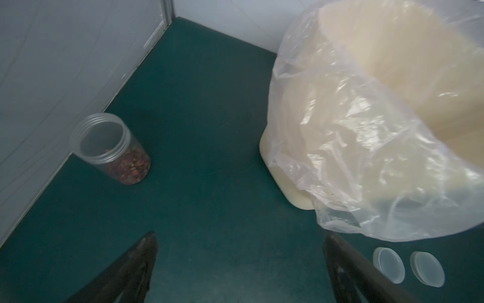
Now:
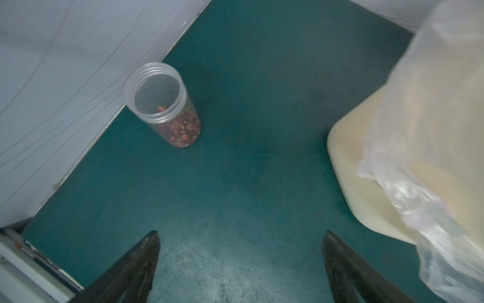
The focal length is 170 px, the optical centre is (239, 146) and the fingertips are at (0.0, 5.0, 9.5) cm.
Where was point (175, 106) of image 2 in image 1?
[121, 144]
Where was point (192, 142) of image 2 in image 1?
[144, 176]
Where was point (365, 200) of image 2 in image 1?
[289, 186]
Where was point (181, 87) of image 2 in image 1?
[125, 129]
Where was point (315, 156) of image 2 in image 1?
[253, 164]
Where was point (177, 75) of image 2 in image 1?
[119, 120]
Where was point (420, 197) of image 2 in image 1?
[302, 168]
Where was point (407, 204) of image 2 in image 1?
[297, 176]
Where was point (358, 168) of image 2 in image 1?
[268, 161]
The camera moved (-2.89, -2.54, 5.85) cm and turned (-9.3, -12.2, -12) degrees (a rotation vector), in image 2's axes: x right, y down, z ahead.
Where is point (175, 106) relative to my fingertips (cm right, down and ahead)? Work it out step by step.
Match in image 1: (121, 144)
Lens distortion: small
Corrected for the turn = (121, 144) rotated by (9.3, 12.2, 12) degrees = (171, 99)
Shift in y = 99 - 106 = -7 px, too small to triangulate
Depth by eye ~ 18.4 cm
Right of the camera ~ -6.9 cm
Down from the camera ~ -4.1 cm
Offset = (right, down, depth) - fingertips = (-6.9, -4.1, 18.4) - (0.0, 5.0, 9.5) = (-6.9, -9.1, 8.9) cm
Would the fingertips close on that exact spot? no
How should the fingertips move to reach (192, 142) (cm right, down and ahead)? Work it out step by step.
Match in image 1: (144, 176)
Lens distortion: small, but non-square pixels can throw off triangulation
Depth by eye ~ 29.0 cm
Right of the camera = (x - centre x) * depth / focal length = (192 - 239) * 29.0 / 170 = -8.0 cm
Down from the camera = (y - centre y) * depth / focal length = (142 - 146) * 29.0 / 170 = -0.7 cm
Offset = (right, down, depth) - fingertips = (-8.0, -0.7, 29.0) - (0.0, 5.0, 9.5) = (-8.0, -5.7, 19.5) cm
Would the fingertips close on that exact spot? no
